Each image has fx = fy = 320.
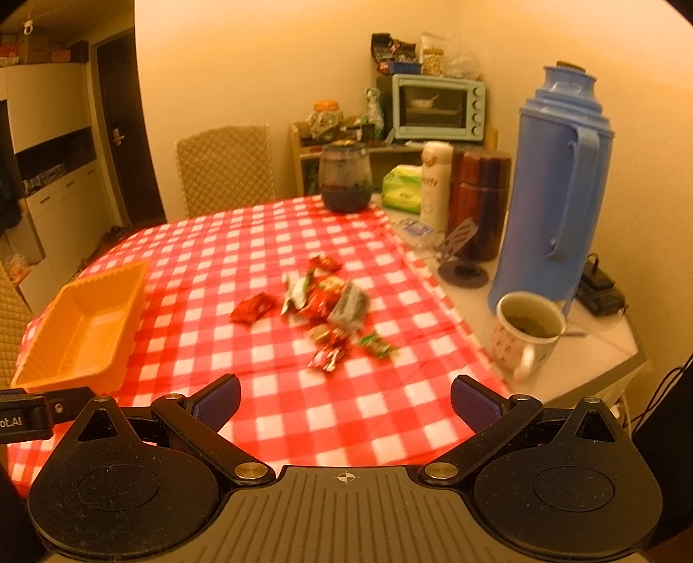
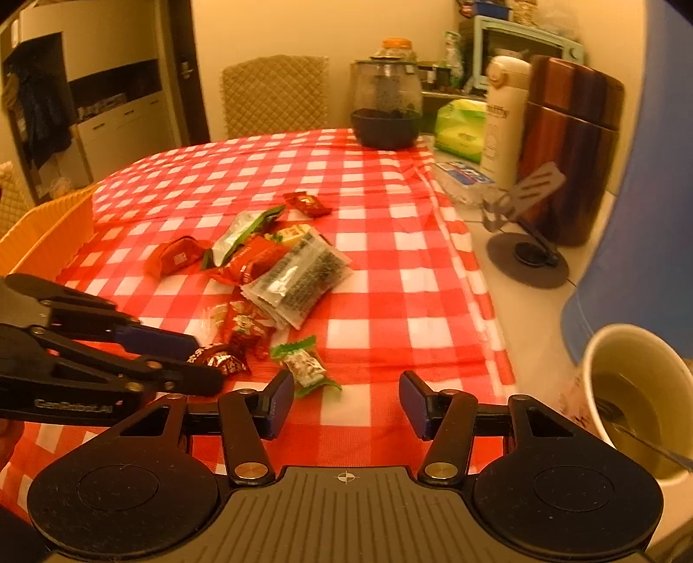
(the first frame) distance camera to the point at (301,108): 1.367 m
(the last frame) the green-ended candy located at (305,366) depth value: 0.186 m
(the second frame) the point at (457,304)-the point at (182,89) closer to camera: the point at (457,304)
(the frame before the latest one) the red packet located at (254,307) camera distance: 0.446 m
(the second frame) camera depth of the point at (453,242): 0.289 m
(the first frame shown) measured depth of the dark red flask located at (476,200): 0.507 m
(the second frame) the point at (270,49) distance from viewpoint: 1.078 m
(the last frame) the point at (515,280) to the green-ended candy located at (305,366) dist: 0.193 m
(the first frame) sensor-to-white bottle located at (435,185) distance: 0.605 m
